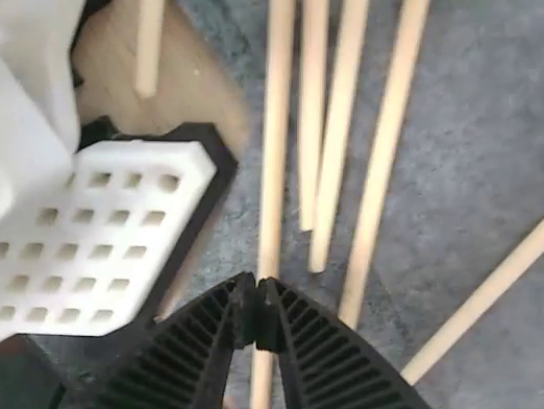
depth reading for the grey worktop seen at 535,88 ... 11.8 cm
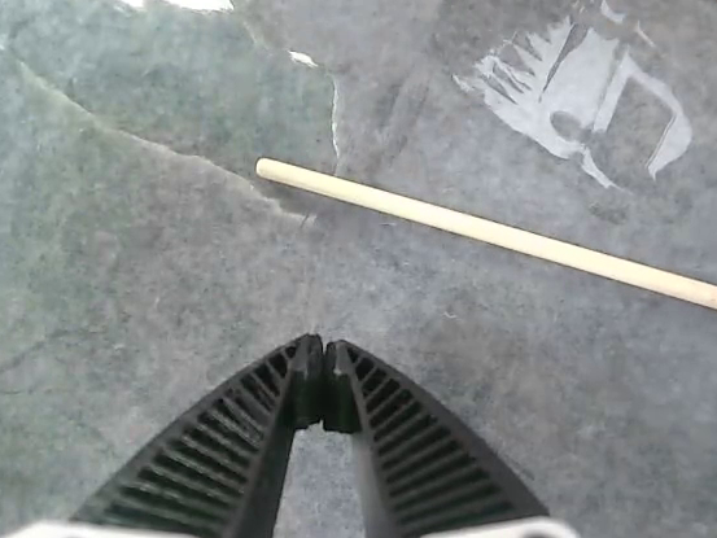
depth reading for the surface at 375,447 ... 9.7 cm
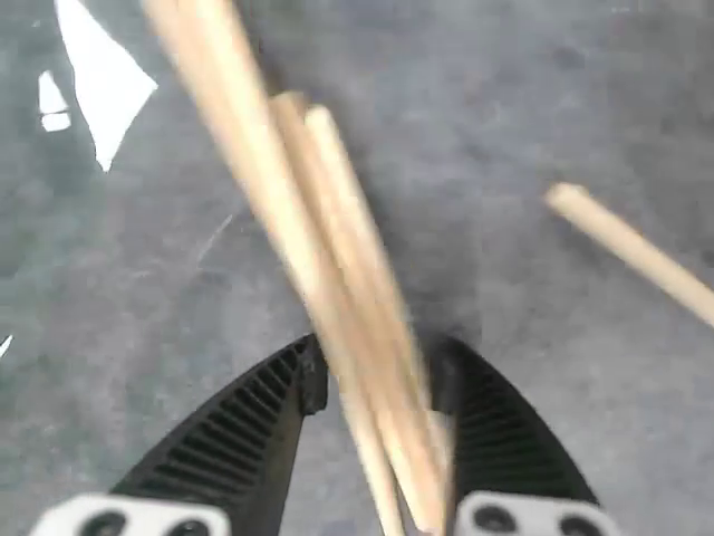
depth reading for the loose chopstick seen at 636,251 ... 10.4 cm
